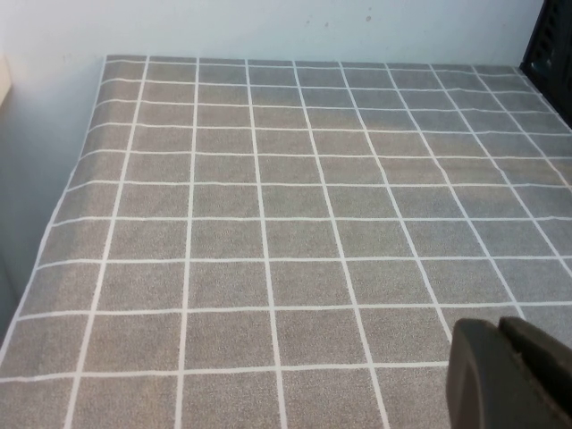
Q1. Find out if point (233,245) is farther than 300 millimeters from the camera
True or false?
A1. true

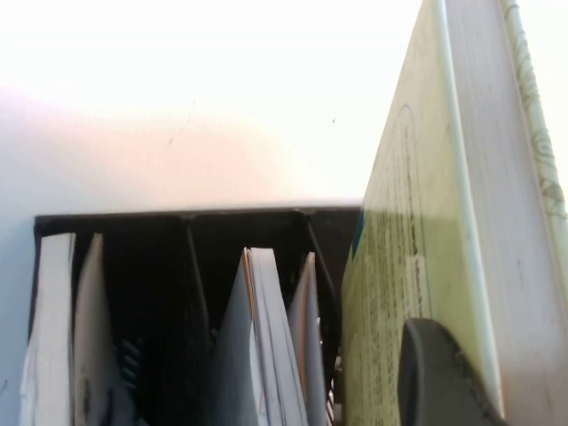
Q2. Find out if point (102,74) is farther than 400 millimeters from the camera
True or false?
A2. false

